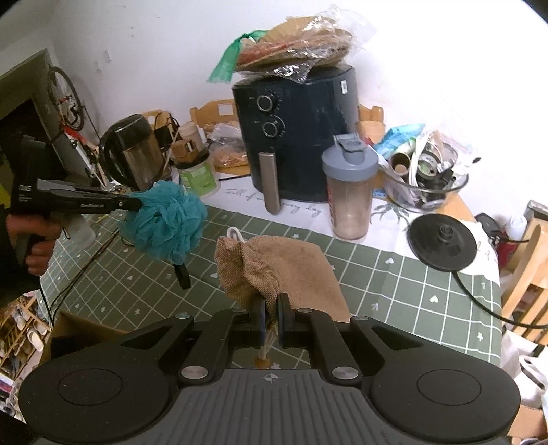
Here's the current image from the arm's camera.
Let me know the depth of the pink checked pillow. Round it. This photo doesn't show any pink checked pillow.
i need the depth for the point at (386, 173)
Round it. Its depth is about 41 cm.
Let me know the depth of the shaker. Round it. Close to 37 cm.
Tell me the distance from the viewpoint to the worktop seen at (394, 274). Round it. Roughly 39 cm from the viewpoint.
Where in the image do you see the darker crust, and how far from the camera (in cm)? I'd need a view that shows the darker crust, and this one doesn't.
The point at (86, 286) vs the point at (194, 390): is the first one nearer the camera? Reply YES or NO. NO.
